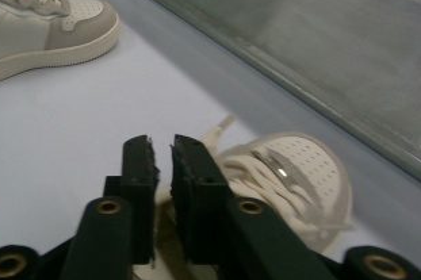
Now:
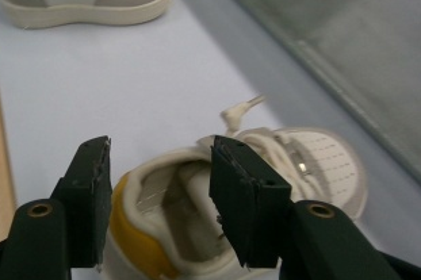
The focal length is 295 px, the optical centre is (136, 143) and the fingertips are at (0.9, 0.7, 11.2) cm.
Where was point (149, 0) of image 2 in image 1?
[100, 34]
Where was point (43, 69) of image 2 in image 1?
[4, 124]
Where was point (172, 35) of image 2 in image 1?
[129, 64]
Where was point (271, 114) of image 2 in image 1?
[244, 128]
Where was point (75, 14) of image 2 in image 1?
[26, 62]
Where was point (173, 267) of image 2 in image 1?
out of view
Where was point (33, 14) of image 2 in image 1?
out of view
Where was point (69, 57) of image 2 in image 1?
[29, 106]
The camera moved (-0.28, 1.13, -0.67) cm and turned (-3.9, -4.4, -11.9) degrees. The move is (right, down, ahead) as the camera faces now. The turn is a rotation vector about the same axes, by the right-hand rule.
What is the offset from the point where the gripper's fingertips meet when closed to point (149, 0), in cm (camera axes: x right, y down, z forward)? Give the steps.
In image 1: (100, 34)
Lens distortion: small
Corrected for the turn = (100, 34) rotated by (3.9, 4.4, 11.9) degrees = (148, 8)
Shift in y = 8 - 0 = 8 px, too small to triangulate
Depth: about 27.1 cm
Right of the camera = (x - centre x) * depth / focal length = (149 - 136) * 27.1 / 295 = 1.2 cm
Down from the camera = (y - centre y) * depth / focal length = (0 - 143) * 27.1 / 295 = -13.1 cm
Offset = (right, down, depth) - fingertips = (1.2, -13.1, 27.1) - (0.9, 0.7, 11.2) = (0.3, -13.8, 15.9) cm
Would closing now pinch that exact spot? no
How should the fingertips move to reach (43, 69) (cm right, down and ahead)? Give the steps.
In image 1: (4, 124)
Lens distortion: small
Corrected for the turn = (4, 124) rotated by (3.9, 4.4, 11.9) degrees = (38, 81)
Shift in y = 81 - 69 = 12 px
Pixels from centre = 81 - 143 = -62 px
Depth = (focal length * move down - pixels from centre * move ahead) / shift = (295 * 1.13 - (-62) * (-0.67)) / 12 = (333.35 - 41.54) / 12 = 291.81 / 12 = 24.3 cm
Right of the camera = (x - centre x) * depth / focal length = (43 - 136) * 24.3 / 295 = -7.7 cm
Down from the camera = (y - centre y) * depth / focal length = (69 - 143) * 24.3 / 295 = -6.1 cm
Offset = (right, down, depth) - fingertips = (-7.7, -6.1, 24.3) - (0.9, 0.7, 11.2) = (-8.6, -6.8, 13.1) cm
Would closing now pinch that exact spot? no
